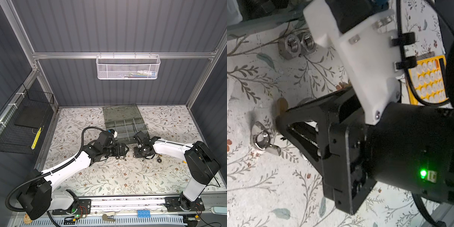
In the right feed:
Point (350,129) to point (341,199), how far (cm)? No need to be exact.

Roughly 5 cm.

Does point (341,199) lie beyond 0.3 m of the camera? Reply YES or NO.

NO.

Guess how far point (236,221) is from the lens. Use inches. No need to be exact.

It's 9 in away.

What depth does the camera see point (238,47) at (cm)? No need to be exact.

Around 23 cm.

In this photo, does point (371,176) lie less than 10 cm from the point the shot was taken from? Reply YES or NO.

NO.

